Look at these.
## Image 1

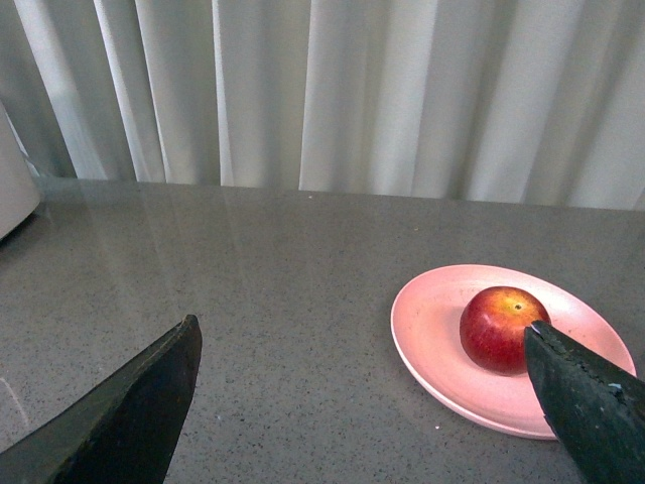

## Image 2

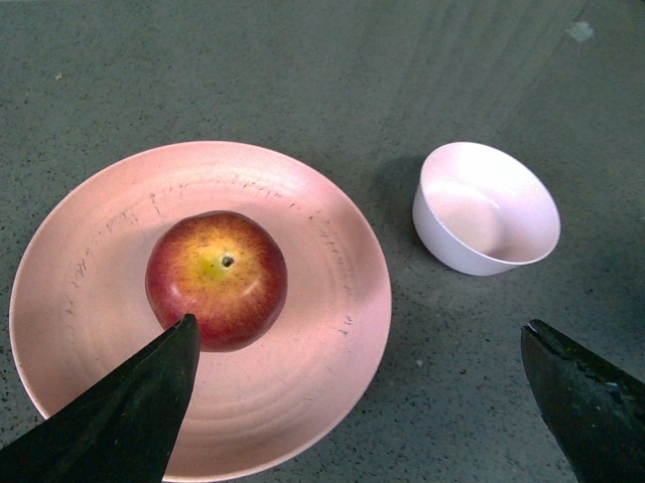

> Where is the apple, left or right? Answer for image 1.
Right.
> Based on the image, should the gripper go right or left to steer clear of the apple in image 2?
Right.
